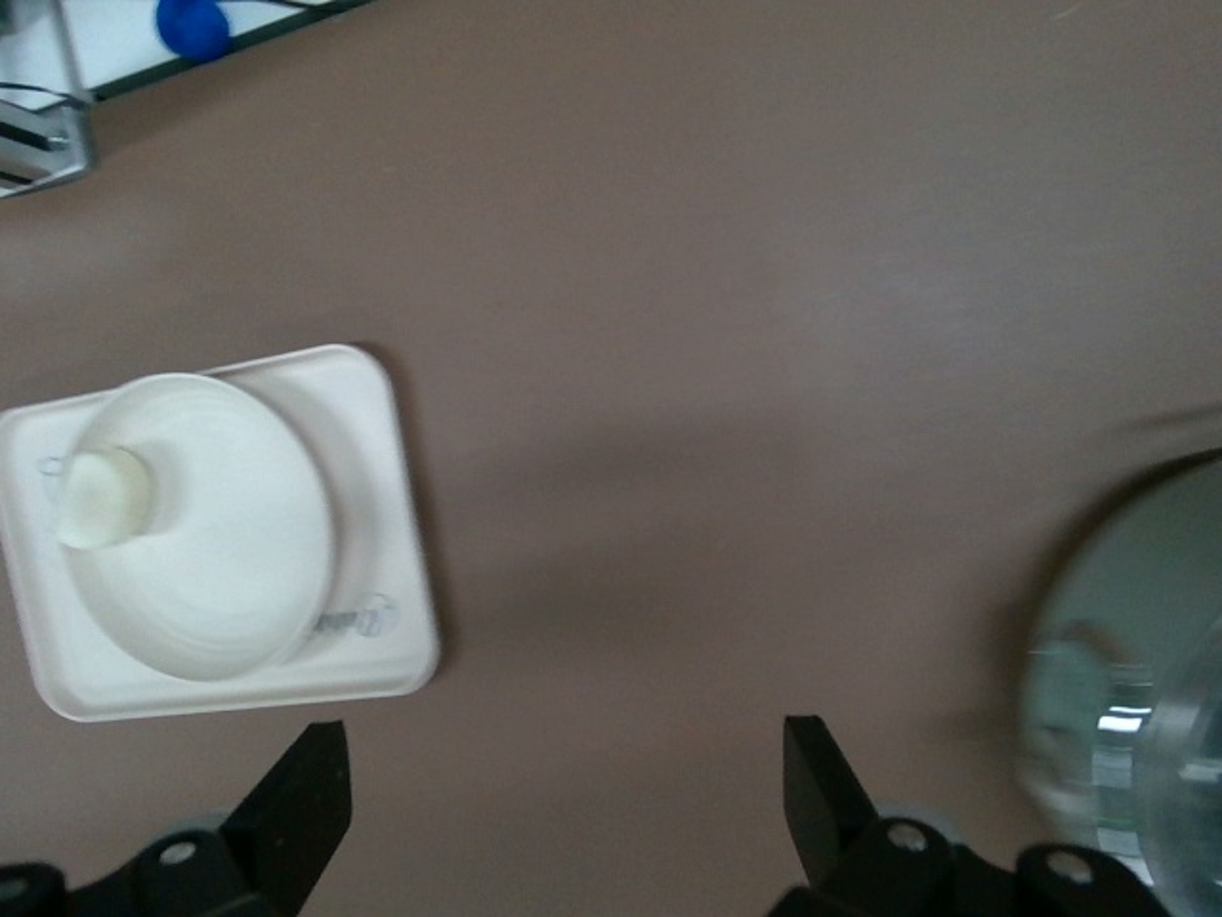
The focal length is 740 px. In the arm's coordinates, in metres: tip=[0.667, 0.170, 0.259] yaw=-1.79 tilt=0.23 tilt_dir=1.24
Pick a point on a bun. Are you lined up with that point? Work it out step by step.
Bun: pixel (105, 493)
Spot straight below the gripper: (697, 526)
Offset right in the picture ≈ -0.360 m
Offset up in the picture ≈ 0.017 m
Picture right, in the arm's axes = (cos(yaw), sin(yaw)) = (cos(-1.79), sin(-1.79)) = (-0.217, -0.976)
Picture up, in the arm's axes = (-sin(yaw), cos(yaw)) = (0.976, -0.217)
Move = offset right × picture right + offset up × picture up = -0.360 × (-0.217, -0.976) + 0.017 × (0.976, -0.217) = (0.095, 0.348) m
Goal = tip + move = (0.667, 0.170) + (0.095, 0.348) = (0.762, 0.518) m
Length of the move = √(0.095² + 0.348²) = 0.361 m
Lined up (within 0.02 m)? 0.361 ≥ 0.02, so no
